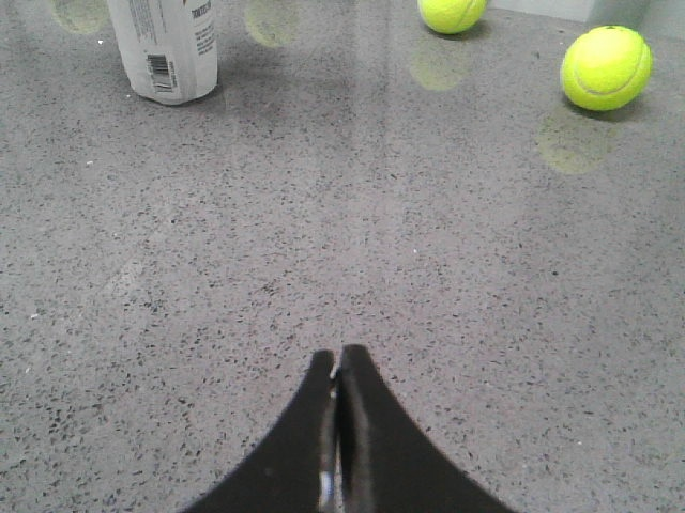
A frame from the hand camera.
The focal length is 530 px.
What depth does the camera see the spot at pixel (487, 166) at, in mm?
The spot at pixel (487, 166) sits about 391 millimeters away.

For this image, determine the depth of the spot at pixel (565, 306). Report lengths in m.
The camera is 0.297 meters from the spot at pixel (565, 306).

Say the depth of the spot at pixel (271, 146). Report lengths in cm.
I'd say 39.4 centimeters.

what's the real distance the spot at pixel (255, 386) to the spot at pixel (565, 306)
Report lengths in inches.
I get 6.9 inches.

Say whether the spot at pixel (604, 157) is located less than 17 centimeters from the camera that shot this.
no

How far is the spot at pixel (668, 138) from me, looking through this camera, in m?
Depth: 0.432 meters.

